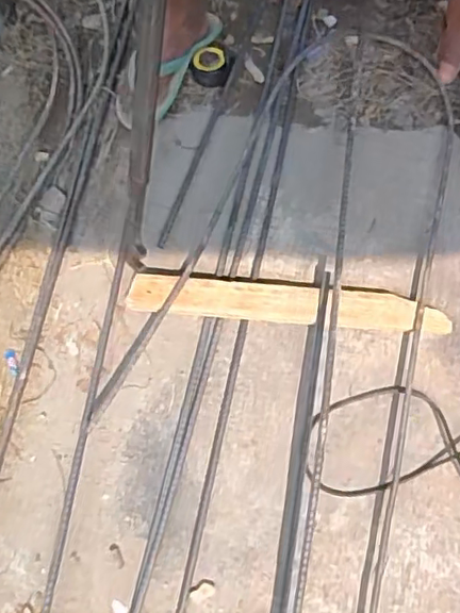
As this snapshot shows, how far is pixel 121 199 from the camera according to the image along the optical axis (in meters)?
1.12

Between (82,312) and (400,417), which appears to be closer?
(400,417)

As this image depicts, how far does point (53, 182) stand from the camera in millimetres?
1132

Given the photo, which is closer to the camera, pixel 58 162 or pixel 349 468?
pixel 349 468

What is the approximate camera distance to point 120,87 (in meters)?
1.15

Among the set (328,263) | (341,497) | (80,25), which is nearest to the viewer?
(341,497)

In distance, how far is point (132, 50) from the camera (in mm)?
1180

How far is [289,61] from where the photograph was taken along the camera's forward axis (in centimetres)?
114.1

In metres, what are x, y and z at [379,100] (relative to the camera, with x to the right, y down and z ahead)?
(0.273, -0.374, 1.114)

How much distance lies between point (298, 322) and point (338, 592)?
40.7 centimetres

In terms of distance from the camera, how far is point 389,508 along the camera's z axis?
0.94m

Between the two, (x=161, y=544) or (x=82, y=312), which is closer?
(x=161, y=544)

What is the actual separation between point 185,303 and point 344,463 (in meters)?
0.35

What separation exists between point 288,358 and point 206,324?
0.477 feet

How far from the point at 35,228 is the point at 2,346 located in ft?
0.66

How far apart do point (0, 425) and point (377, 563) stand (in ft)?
2.03

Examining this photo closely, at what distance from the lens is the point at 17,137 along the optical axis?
3.805 feet

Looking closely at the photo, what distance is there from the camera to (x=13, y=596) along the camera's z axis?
1009mm

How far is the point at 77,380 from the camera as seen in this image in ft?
3.50

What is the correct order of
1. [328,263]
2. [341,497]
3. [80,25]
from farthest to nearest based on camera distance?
[80,25], [328,263], [341,497]

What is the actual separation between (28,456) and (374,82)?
0.86m

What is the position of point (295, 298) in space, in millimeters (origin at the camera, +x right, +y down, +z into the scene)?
(108, -13, 1012)

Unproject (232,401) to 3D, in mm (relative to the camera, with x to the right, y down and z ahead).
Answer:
(8, 150, 1022)
